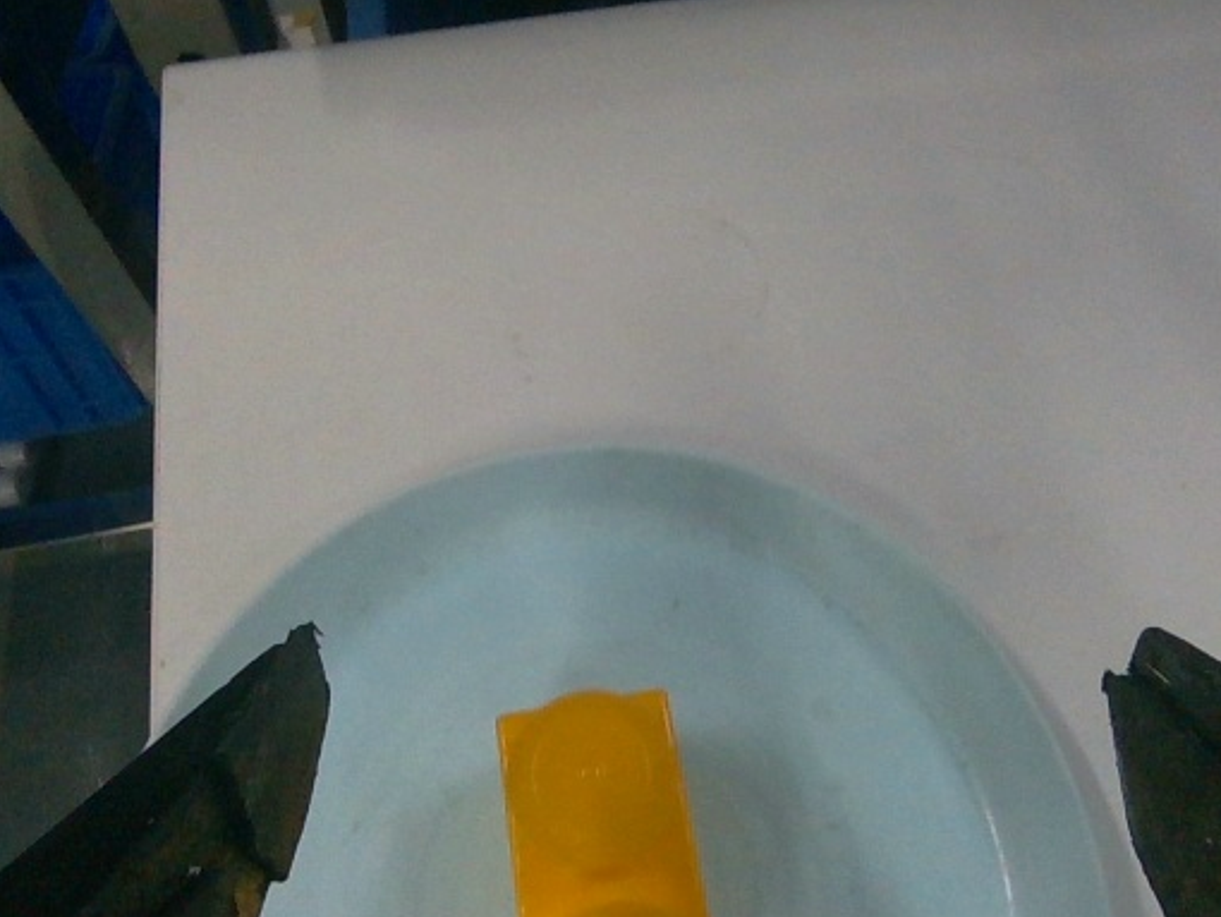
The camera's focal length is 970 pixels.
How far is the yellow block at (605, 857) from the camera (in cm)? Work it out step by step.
True size ≈ 2.8 cm
Edge pixels: (514, 867), (695, 848)
Size in pixels = √((695 - 514)² + (867 - 848)²) = 182 px
Depth = focal length × true size / size in pixels = 970 × 2.8 / 182 = 14.9 cm
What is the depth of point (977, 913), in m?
0.183
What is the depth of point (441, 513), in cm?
21.7
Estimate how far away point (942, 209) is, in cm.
28.3
